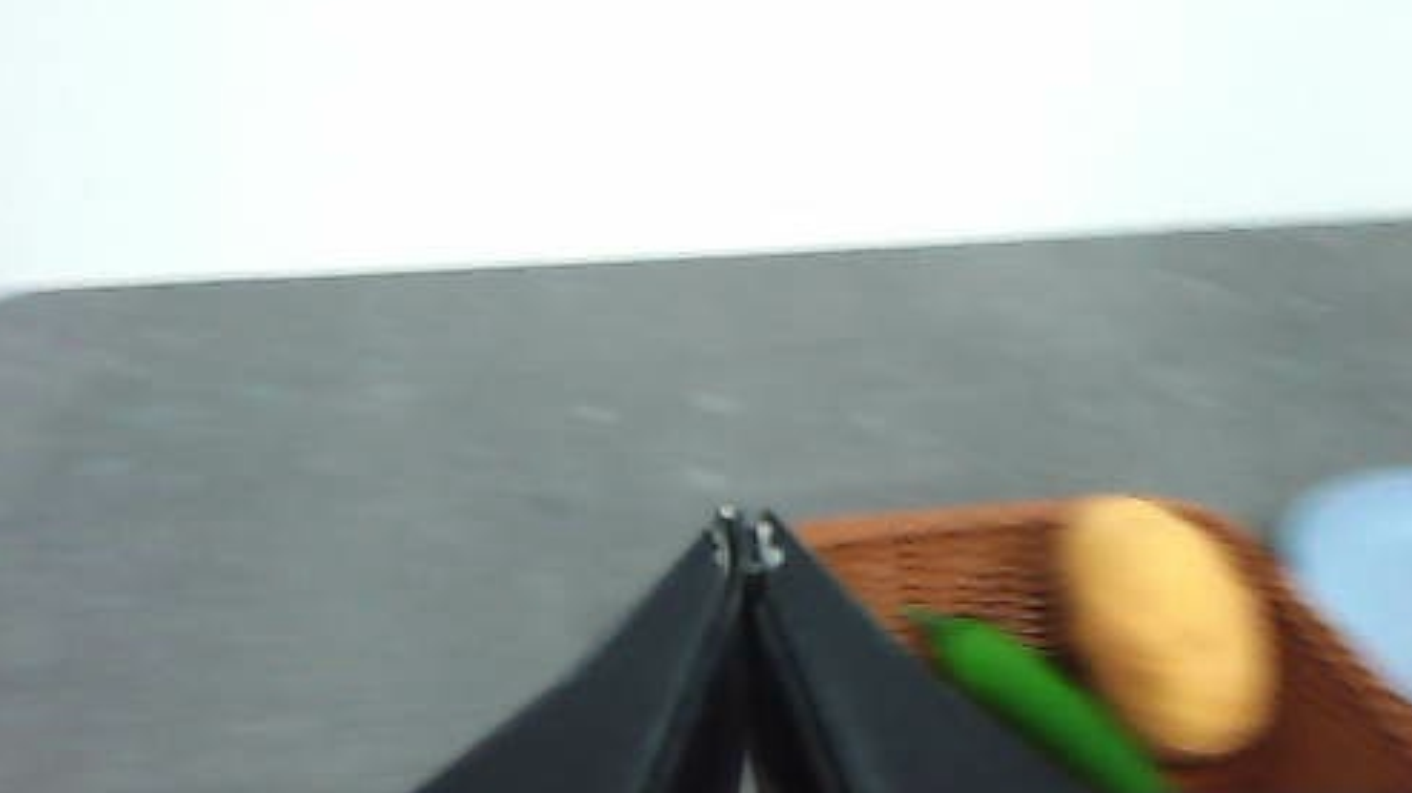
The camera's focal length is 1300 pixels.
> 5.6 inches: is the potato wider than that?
no
